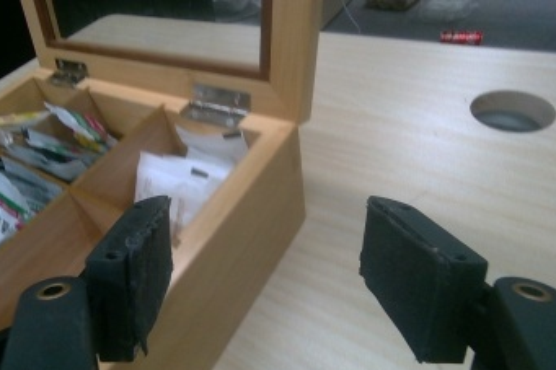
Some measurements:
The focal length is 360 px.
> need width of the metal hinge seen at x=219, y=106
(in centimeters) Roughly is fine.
That'd be about 2 centimeters.
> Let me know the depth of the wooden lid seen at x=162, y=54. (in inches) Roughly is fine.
Somewhere near 8 inches.
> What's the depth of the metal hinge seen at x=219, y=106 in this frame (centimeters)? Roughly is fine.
About 19 centimeters from the camera.
